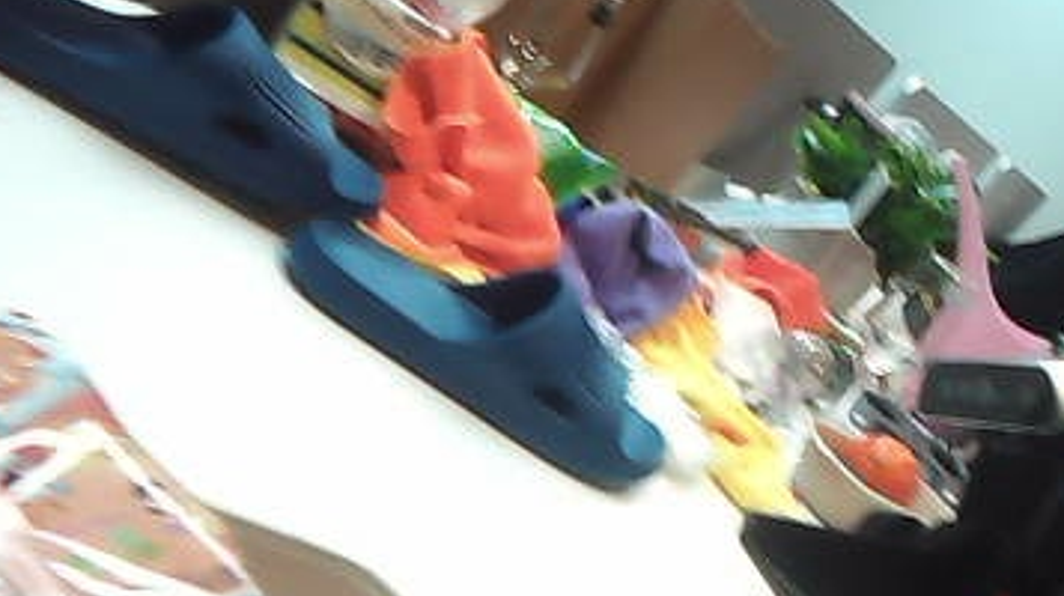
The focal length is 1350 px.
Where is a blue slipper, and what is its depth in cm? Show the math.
Location: (508, 347)
Endpoints: (335, 220), (662, 440)
Apparent span = √((662 − 335)² + (440 − 220)²) = 394 px
Real span ≈ 25.7 cm
Distance from the camera = focal length × real span ÷ apparent span = 1350 × 25.7 ÷ 394 = 88.1 cm
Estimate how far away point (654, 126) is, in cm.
148.7
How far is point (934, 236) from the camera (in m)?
1.641
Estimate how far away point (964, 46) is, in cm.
480.6
